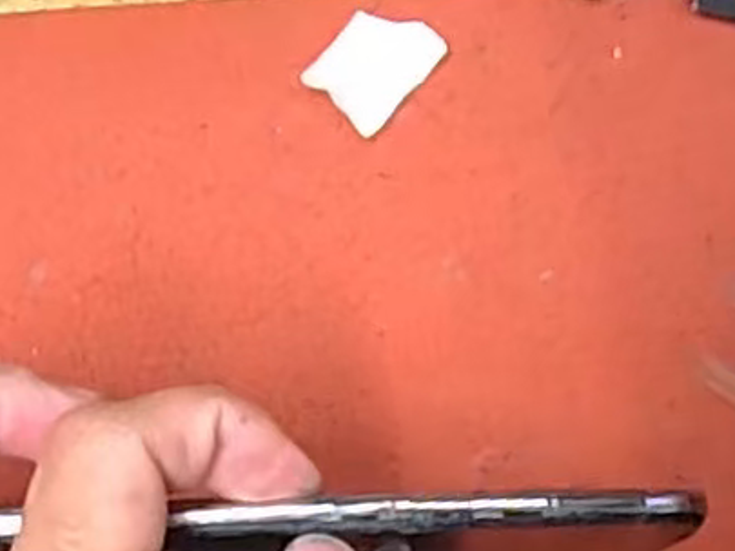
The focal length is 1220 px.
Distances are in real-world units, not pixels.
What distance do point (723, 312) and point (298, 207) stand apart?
0.109m

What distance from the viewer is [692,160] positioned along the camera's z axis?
0.314m

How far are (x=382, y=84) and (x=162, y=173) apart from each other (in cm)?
5.8

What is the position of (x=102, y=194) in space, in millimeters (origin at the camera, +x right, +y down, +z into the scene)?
(-64, -19, 297)

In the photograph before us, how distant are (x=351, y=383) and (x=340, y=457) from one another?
18mm

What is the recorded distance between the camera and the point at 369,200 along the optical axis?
30.3 cm

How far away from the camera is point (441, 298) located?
0.985ft

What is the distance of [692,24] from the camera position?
1.043 feet

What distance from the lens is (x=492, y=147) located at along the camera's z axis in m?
0.308

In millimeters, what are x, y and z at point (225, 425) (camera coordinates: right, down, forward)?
(-24, 26, 209)

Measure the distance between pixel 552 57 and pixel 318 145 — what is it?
0.212 feet

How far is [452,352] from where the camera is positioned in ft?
0.977

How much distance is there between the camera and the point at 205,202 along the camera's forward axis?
29.9 cm

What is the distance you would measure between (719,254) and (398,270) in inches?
3.23

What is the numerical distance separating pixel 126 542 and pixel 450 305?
0.418ft

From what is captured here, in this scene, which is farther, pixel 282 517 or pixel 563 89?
pixel 563 89

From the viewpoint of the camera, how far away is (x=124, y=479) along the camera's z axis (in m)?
0.194

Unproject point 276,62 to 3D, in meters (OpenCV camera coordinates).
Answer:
(-0.023, -0.053, 0.308)

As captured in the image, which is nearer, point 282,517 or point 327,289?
point 282,517

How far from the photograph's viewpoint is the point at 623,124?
1.027 feet

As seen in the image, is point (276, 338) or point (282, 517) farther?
point (276, 338)
